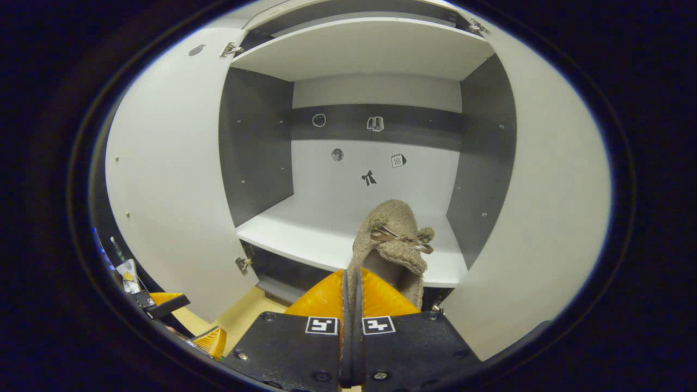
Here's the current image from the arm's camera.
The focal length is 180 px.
Measured from the camera, is point x=243, y=132 farther than point x=218, y=167? (yes/no)

yes

point x=452, y=217 or point x=393, y=194 nearer to camera
Reply in plain English.

Point x=452, y=217 is nearer.

depth of point x=430, y=97
Answer in centimeters. Reply in plain English.

Around 33.5 cm.

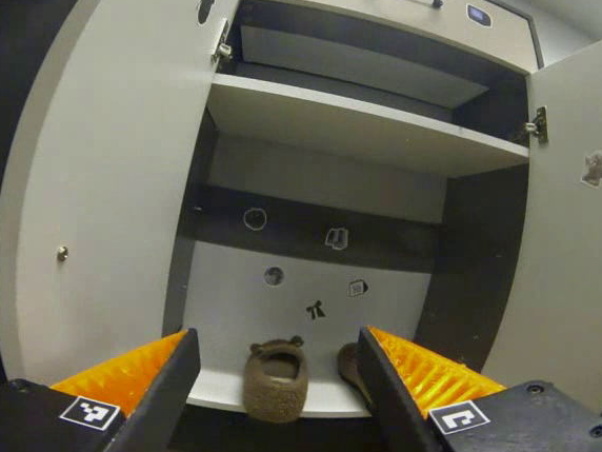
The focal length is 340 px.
Measured from the camera, is point x=177, y=320 farther than point x=129, y=23? (yes/no)

yes

point x=534, y=199 or point x=342, y=369 nearer to camera
Reply in plain English.

Point x=534, y=199 is nearer.

depth of point x=31, y=40
Answer in centimeters. Reply in plain English.

Around 45.8 cm.

